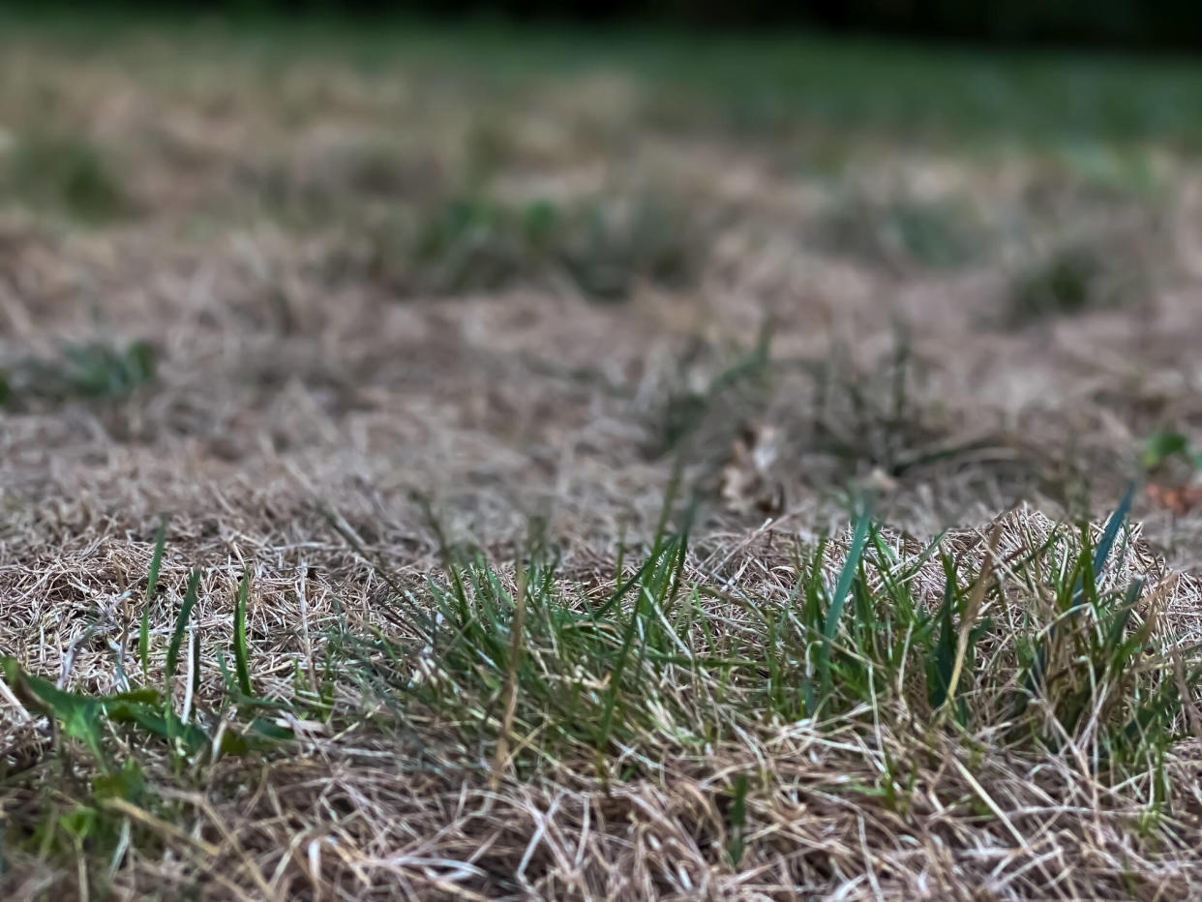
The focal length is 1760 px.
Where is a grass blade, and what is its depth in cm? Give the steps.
Pixel: (242, 636)
Edge pixels: (243, 571), (243, 694)
Apparent size = 694 − 571 = 123 px
Real size ≈ 4.6 cm
Distance = focal length × real size / apparent size = 1760 × 4.6 / 123 = 65.8 cm
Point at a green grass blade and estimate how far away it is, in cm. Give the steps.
Pixel: (845, 579)
Edge pixels: (826, 644), (867, 512)
Apparent size = √((867 − 826)² + (644 − 512)²) = 138 px
Real size ≈ 5.3 cm
Distance = focal length × real size / apparent size = 1760 × 5.3 / 138 = 67.6 cm
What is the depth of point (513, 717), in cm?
64.4
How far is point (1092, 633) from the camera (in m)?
0.660
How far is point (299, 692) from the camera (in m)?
0.665
